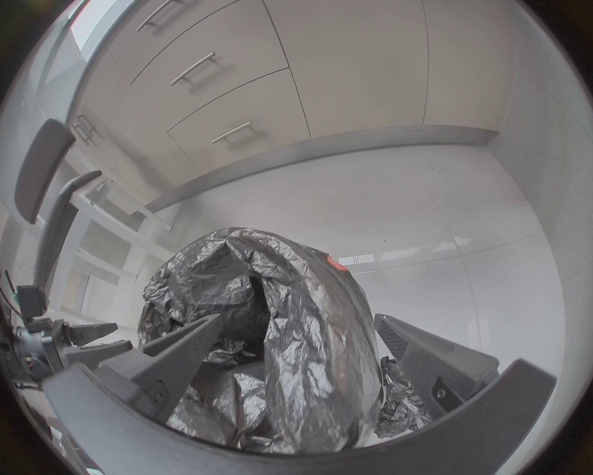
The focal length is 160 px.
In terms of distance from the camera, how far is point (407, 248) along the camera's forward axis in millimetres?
328

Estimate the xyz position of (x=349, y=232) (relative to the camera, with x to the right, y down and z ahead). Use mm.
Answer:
(133, -12, 394)

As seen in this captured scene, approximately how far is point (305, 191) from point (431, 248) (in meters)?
0.398

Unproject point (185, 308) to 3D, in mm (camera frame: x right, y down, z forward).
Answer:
(-123, 78, 146)

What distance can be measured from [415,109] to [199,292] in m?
0.684

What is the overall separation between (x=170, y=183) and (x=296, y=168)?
1.960ft

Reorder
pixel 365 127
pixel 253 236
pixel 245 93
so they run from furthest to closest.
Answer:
pixel 365 127 > pixel 245 93 > pixel 253 236

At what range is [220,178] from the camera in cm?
68.8

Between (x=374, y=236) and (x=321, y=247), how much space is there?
13.4 centimetres

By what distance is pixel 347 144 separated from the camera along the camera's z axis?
1.749ft

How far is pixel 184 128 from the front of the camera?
406 mm

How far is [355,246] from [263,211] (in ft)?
1.020

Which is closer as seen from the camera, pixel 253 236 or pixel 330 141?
pixel 253 236

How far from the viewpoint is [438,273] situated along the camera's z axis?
27.7 cm

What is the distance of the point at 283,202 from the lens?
20.35 inches

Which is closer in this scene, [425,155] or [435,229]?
[435,229]

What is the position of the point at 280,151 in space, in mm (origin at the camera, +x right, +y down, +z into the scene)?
(-62, -324, 563)

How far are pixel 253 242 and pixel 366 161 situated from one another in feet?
1.791

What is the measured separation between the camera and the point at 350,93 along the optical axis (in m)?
0.338

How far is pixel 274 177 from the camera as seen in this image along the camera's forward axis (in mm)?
605

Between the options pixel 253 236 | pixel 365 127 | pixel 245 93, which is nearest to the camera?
pixel 253 236

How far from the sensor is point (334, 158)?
56.4 cm

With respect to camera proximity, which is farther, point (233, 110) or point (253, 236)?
point (233, 110)
